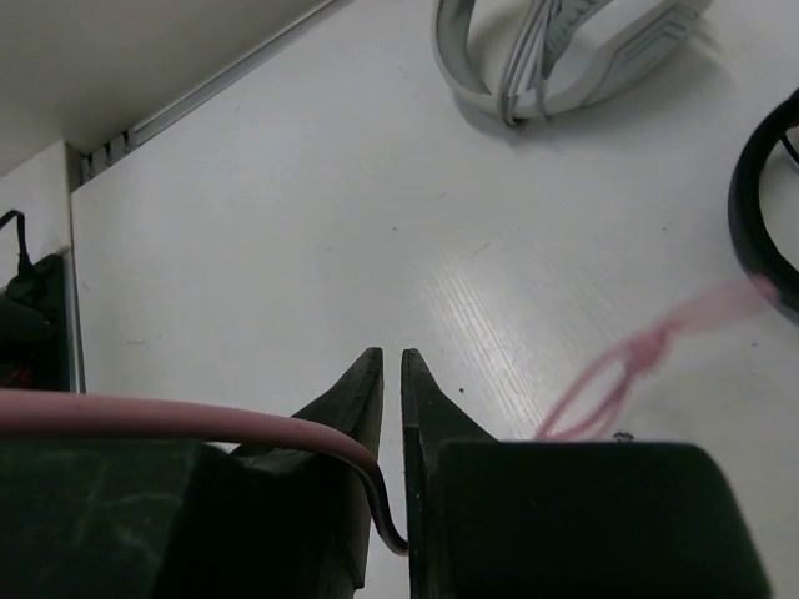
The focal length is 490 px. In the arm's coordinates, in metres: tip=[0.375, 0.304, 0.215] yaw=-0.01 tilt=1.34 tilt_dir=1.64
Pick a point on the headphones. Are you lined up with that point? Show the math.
Headphones: pixel (603, 44)
Spot straight below the gripper: (496, 452)
Error right in the image: about 0.101 m
Error up in the image: about 0.238 m
Image right, in the arm's axes = (cos(yaw), sin(yaw)) = (cos(-0.01), sin(-0.01)) = (1.000, -0.010)
Image up, in the arm's axes = (-sin(yaw), cos(yaw)) = (0.010, 1.000)
Move = error right * image right + error up * image up = 0.101 * (1.000, -0.010) + 0.238 * (0.010, 1.000) = (0.103, 0.237) m
Goal = tip + move = (0.375, 0.304) + (0.103, 0.237) = (0.478, 0.541) m
Distance to move = sqrt(0.103^2 + 0.237^2) = 0.258 m
Lined up (within 0.02 m)? 0.258 >= 0.02, so no
